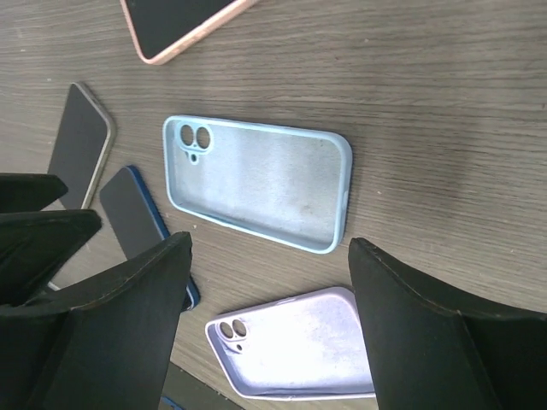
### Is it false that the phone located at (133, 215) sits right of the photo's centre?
Yes.

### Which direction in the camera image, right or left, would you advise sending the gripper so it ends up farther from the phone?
Right.

